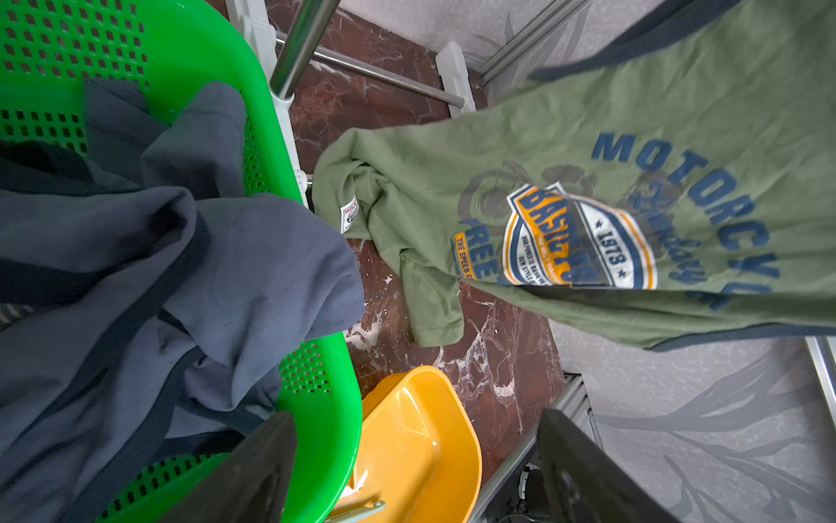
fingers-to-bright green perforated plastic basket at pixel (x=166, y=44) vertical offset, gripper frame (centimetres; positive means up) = 12.6
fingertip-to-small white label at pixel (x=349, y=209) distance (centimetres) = 27.1
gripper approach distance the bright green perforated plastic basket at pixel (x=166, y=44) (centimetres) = 21.2
